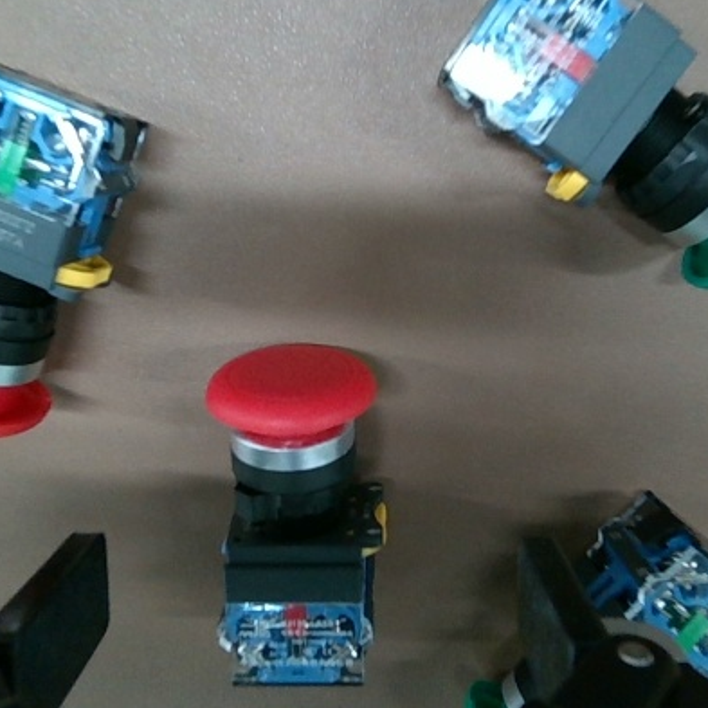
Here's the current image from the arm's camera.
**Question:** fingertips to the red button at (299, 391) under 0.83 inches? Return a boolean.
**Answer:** False

